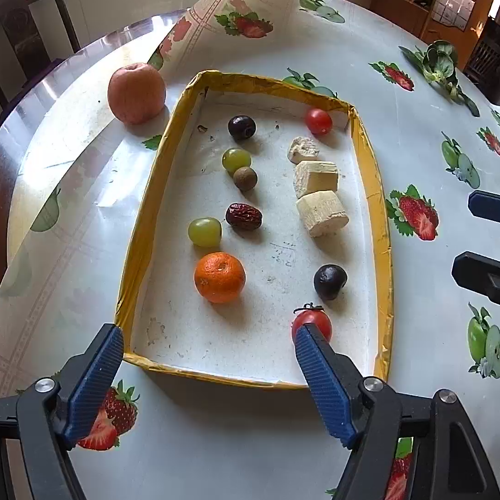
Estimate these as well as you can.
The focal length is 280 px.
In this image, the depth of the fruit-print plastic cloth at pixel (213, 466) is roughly 16.4 centimetres.
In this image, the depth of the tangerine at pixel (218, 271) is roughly 18.8 centimetres.
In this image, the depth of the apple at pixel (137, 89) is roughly 25.8 centimetres.
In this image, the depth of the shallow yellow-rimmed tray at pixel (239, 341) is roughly 19.7 centimetres.
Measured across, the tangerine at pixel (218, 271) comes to 3.5 centimetres.
